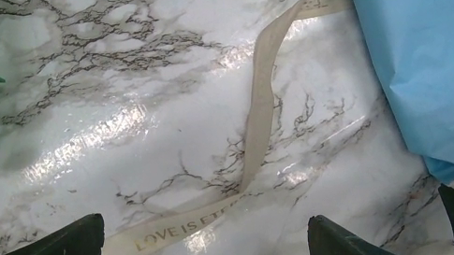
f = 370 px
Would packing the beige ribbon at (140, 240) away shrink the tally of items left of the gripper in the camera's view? Yes
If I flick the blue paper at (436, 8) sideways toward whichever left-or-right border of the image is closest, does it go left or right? Right
